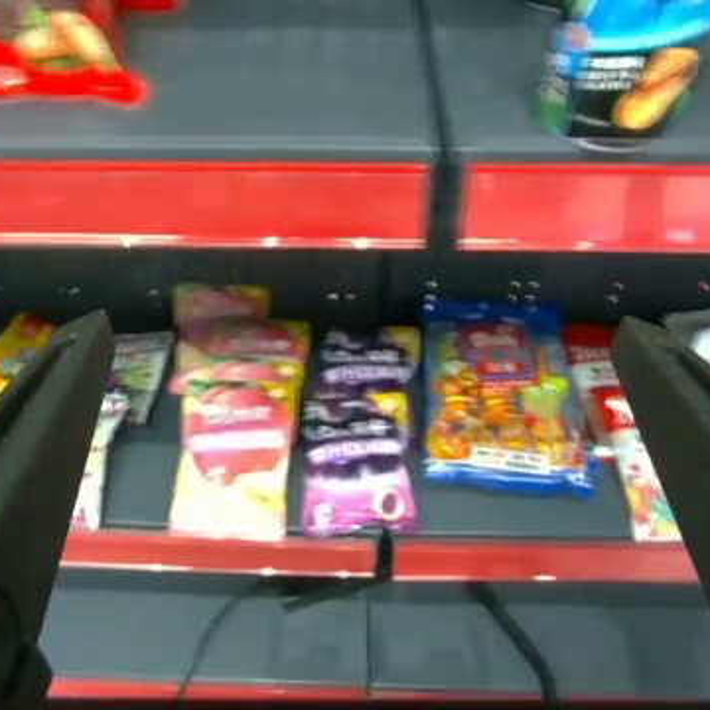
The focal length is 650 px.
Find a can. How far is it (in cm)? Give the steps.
Position in the image: (624, 42)
Edge pixels: (543, 74), (697, 74)
Apparent size = 697 - 543 = 154 px
Physical size ~ 6.7 cm
Depth = focal length * physical size / apparent size = 650 * 6.7 / 154 = 28.3 cm
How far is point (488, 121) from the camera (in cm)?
32.6
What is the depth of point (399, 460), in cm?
66.2
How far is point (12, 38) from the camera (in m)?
0.333
